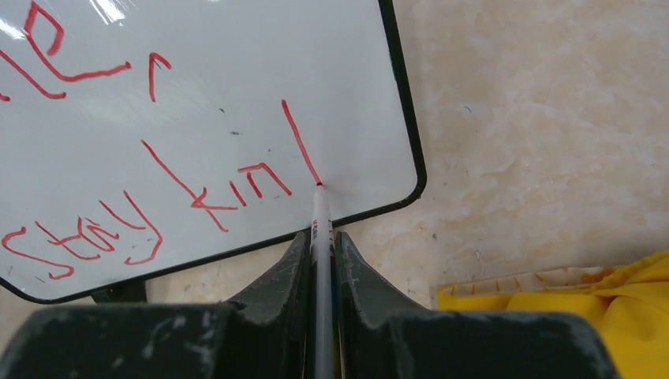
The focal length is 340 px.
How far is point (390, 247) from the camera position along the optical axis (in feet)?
0.79

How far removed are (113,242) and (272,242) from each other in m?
0.10

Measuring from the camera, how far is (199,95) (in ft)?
0.54

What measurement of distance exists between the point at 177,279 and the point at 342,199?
151mm

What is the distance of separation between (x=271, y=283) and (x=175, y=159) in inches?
4.96

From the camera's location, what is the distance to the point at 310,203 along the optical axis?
0.21m

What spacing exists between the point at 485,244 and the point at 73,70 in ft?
0.82

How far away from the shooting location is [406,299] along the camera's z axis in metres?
0.08

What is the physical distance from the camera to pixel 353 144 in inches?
7.40

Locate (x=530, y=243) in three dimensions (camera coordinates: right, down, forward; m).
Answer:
(0.129, 0.034, 0.224)

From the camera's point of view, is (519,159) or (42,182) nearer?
(42,182)

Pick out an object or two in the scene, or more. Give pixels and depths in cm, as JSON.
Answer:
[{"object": "whiteboard", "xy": [237, 71], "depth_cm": 16.0}]

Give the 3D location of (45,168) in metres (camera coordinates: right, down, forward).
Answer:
(-0.158, -0.013, 0.184)

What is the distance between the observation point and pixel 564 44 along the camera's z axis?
0.26 meters

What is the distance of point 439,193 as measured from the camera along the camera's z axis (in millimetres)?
244

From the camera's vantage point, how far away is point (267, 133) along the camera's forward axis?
0.18 metres

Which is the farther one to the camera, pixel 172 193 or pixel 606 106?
pixel 606 106

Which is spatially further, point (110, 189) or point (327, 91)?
point (110, 189)
